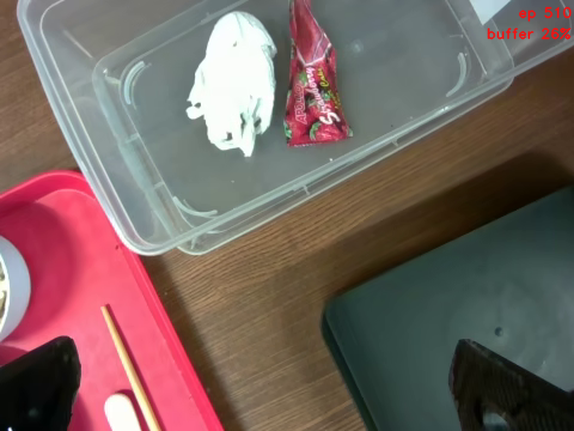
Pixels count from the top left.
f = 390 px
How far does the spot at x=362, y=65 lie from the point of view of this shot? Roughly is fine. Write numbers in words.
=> thirty-three centimetres
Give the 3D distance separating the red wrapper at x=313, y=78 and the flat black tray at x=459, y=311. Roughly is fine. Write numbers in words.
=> twenty-two centimetres
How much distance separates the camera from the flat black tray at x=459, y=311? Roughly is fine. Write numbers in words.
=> thirty-two centimetres
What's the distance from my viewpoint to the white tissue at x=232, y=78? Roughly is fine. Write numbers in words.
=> thirty centimetres
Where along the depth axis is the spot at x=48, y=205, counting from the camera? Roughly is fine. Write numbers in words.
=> thirty-two centimetres
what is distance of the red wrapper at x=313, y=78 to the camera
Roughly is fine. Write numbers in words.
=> thirty-two centimetres
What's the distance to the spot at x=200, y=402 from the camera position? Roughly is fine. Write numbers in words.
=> thirty centimetres
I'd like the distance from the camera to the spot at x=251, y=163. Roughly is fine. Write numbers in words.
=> thirty-two centimetres
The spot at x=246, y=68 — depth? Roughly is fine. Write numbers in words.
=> thirty centimetres
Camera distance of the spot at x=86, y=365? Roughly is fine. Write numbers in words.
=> thirty-one centimetres
